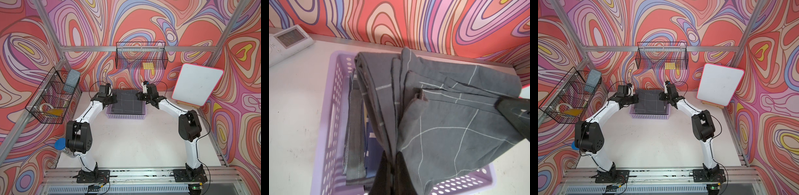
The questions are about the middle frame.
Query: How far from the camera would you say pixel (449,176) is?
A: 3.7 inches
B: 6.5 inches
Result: B: 6.5 inches
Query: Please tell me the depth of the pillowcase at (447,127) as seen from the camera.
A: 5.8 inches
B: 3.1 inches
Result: A: 5.8 inches
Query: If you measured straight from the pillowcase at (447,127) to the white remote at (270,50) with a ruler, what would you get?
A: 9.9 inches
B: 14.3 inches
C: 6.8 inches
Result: B: 14.3 inches
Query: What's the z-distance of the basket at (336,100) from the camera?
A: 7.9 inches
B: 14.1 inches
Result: A: 7.9 inches
